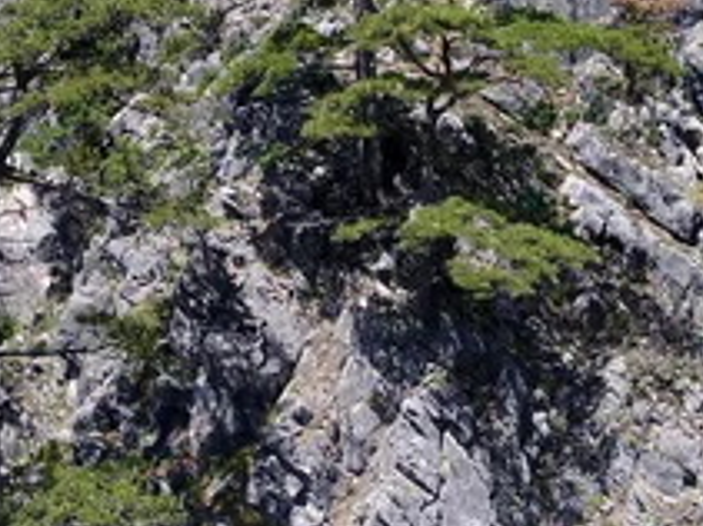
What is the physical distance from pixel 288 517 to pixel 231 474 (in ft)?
4.47

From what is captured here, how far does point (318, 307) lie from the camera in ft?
67.7

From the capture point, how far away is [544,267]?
702 inches

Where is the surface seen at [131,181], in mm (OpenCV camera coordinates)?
(-3455, -1282, 17561)

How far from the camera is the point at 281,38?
65.5 ft

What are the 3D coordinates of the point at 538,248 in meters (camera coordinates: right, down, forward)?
(2.77, -0.25, 18.38)

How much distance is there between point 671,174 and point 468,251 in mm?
5308

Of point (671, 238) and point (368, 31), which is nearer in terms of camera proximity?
point (368, 31)

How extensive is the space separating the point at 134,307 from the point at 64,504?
5358mm

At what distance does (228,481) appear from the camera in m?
19.7

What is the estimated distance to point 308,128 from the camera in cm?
1889

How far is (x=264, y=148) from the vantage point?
22.1m

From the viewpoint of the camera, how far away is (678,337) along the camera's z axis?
69.6 ft

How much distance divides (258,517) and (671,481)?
21.7ft

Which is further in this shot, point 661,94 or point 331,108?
point 661,94

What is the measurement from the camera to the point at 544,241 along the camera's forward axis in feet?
59.9

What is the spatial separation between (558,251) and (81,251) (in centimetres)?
1046

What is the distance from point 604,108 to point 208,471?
10651 mm

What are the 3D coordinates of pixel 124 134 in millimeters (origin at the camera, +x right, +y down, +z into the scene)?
(-4967, -2820, 24462)

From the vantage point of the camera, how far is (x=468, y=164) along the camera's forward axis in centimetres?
2208
